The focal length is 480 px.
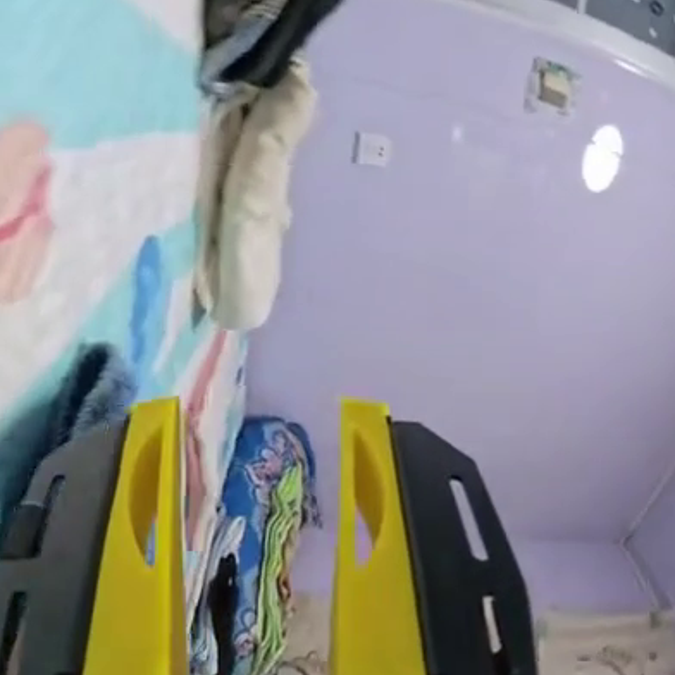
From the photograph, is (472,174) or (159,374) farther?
(472,174)

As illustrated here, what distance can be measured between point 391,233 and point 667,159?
1356mm

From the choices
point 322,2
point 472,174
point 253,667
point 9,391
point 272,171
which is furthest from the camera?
point 472,174

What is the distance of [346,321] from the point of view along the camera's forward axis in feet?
7.01

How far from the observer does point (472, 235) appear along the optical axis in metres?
2.00

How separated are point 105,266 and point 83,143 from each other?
0.09 m

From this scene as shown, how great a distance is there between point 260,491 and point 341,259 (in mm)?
1013

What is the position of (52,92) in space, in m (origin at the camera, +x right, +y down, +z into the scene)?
(-0.107, -0.100, 0.157)

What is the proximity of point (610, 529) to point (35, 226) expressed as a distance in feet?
12.16

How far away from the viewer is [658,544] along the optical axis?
2.73 metres

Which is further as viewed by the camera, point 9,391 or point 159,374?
point 159,374

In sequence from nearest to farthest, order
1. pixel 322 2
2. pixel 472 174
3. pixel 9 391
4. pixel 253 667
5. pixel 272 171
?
pixel 9 391
pixel 322 2
pixel 272 171
pixel 253 667
pixel 472 174

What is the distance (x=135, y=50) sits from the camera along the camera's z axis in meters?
0.25

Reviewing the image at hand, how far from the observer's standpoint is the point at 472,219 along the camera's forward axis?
197.3 cm

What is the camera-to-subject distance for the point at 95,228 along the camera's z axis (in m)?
0.25

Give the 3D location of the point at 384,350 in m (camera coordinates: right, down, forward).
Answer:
(0.217, 0.054, 2.216)

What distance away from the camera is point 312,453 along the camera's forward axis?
7.970 feet

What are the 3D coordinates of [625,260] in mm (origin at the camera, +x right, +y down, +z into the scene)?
(1364, -388, 2100)

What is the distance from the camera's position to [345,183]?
1.87 m

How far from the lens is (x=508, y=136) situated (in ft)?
6.01

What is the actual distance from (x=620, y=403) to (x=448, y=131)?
1.74 m

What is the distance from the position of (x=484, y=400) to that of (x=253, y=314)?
191.8cm

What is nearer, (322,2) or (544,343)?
(322,2)
